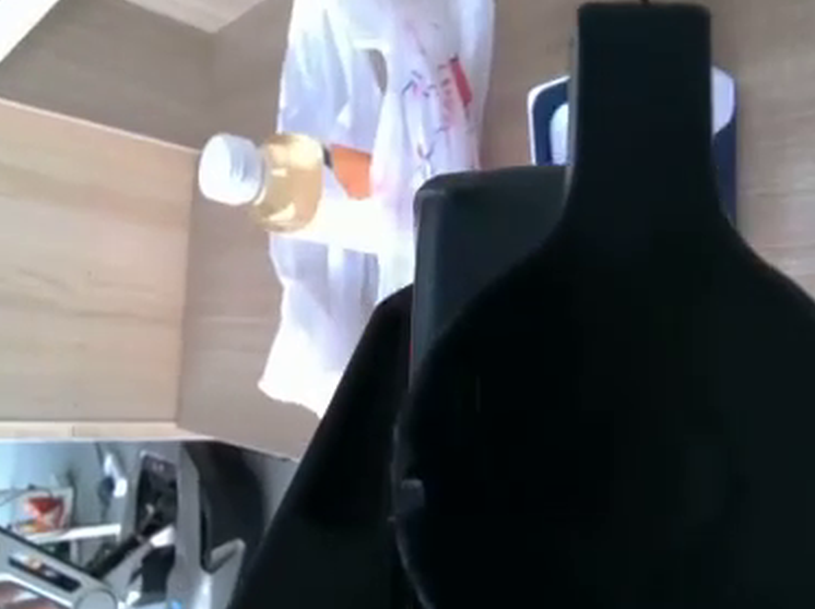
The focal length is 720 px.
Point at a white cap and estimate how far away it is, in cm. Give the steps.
Pixel: (234, 162)
Edges: (232, 136), (232, 204)
Size in the image = 204 - 136 = 68 px
True size ≈ 3.9 cm
Depth = focal length · true size / size in the image = 720 · 3.9 / 68 = 41.3 cm
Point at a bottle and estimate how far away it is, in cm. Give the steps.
Pixel: (296, 182)
Edges: (283, 232), (304, 136)
Size in the image = √((304 - 283)² + (232 - 136)²) = 98 px
True size ≈ 6.1 cm
Depth = focal length · true size / size in the image = 720 · 6.1 / 98 = 44.8 cm
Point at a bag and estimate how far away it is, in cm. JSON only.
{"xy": [390, 55], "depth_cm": 46.3}
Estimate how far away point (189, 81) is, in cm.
82.5
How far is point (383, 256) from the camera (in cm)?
48.9
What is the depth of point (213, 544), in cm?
185.5
